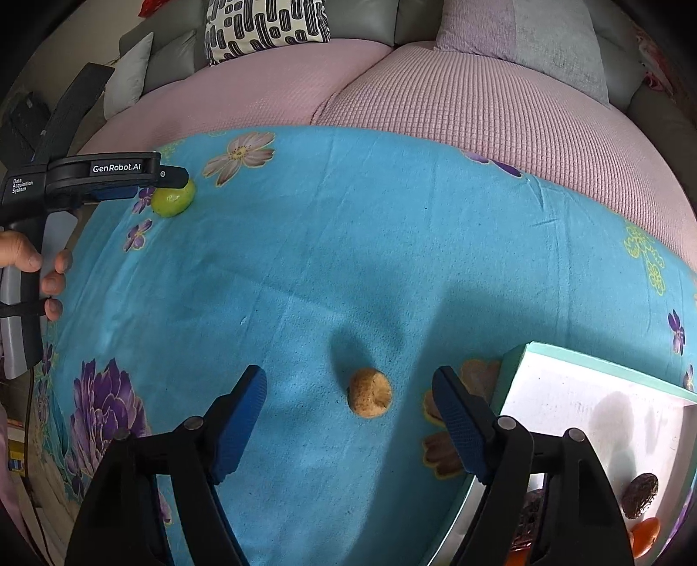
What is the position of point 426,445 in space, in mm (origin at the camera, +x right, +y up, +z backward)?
(43, -79, -125)

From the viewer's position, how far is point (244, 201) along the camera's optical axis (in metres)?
0.21

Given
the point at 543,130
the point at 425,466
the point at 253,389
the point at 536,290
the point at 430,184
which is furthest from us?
the point at 543,130

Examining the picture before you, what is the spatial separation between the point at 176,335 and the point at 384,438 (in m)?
0.16

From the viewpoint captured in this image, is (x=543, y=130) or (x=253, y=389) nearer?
(x=253, y=389)

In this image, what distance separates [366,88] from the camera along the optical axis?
28.4cm

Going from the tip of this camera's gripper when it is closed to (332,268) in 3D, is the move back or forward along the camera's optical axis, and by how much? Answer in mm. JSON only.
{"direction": "forward", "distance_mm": 42}

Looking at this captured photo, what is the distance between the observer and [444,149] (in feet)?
0.66

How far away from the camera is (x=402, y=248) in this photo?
0.17 metres

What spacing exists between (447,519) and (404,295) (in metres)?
0.14

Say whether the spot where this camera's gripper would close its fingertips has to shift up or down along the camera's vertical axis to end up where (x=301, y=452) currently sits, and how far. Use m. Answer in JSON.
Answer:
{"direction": "down", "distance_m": 0.049}

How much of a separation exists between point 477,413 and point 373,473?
0.08 meters

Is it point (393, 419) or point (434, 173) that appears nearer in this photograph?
point (393, 419)

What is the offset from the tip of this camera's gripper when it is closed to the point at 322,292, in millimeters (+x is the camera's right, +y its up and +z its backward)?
(-17, 41, -37)

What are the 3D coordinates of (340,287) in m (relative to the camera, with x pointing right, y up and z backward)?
(-0.004, 0.007, -0.166)

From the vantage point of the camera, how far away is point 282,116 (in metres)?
0.31

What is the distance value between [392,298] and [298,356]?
0.07m

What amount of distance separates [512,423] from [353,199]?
0.571 ft

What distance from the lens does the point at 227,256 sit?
0.618ft

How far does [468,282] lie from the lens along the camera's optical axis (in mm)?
155

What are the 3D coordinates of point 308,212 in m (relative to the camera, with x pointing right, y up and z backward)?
(-0.029, 0.065, -0.190)

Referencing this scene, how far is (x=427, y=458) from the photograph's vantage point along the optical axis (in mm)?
122

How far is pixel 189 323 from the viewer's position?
0.17 metres

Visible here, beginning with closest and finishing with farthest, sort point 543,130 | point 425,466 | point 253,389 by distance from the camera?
1. point 253,389
2. point 425,466
3. point 543,130

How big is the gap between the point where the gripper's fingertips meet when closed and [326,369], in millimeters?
24

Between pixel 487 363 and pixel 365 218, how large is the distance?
12.5 cm

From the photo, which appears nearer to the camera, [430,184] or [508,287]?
[508,287]
